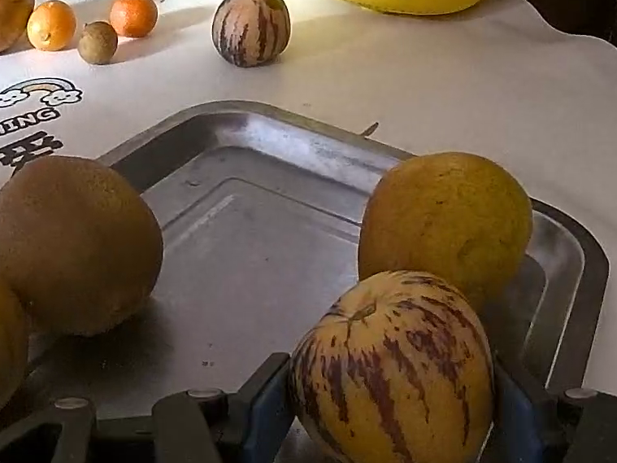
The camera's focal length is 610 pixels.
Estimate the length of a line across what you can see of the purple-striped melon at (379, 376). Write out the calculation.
Physical size ≈ 4.4 cm
Edges: (291, 376), (492, 376)
Apparent size = 492 − 291 = 201 px
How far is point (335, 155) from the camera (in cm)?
26.7
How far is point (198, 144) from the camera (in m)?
0.267
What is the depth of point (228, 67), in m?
0.342
